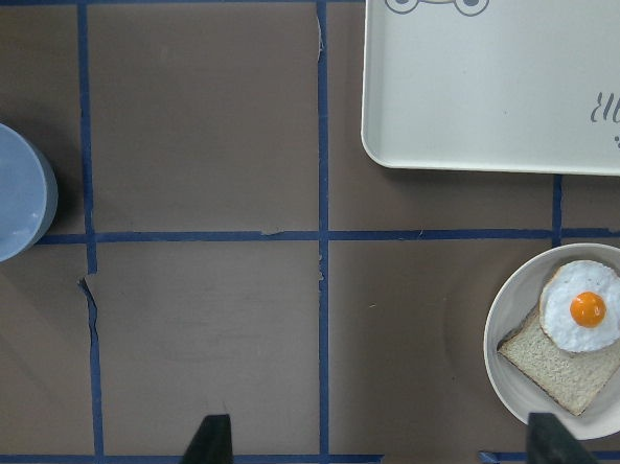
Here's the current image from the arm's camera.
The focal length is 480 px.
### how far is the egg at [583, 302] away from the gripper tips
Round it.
0.39 m.

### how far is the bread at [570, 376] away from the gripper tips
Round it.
0.41 m.

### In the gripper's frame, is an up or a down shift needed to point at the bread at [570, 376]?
Down.

